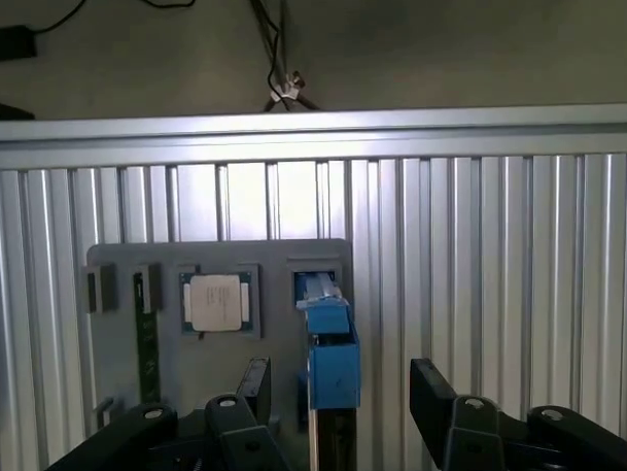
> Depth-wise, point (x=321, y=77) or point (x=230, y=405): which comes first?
point (x=230, y=405)
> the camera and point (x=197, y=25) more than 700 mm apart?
yes
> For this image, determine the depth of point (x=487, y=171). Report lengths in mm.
317 mm
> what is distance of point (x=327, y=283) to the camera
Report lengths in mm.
233 mm
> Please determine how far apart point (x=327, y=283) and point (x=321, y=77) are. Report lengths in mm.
984 mm
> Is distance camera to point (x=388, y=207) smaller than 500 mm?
yes
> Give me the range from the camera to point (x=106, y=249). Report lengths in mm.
312 mm
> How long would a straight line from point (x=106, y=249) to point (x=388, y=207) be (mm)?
222 mm
